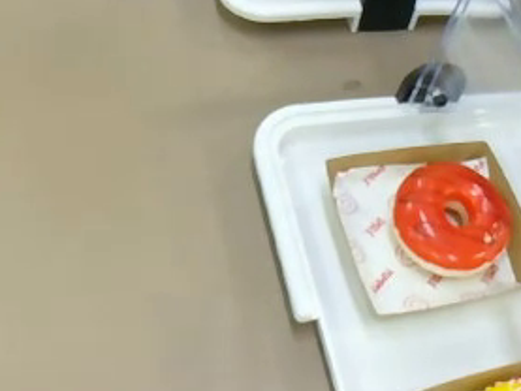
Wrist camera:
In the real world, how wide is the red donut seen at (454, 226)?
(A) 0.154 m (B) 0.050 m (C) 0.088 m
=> (C) 0.088 m
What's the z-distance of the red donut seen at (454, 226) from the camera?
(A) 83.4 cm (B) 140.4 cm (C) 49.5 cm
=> (C) 49.5 cm
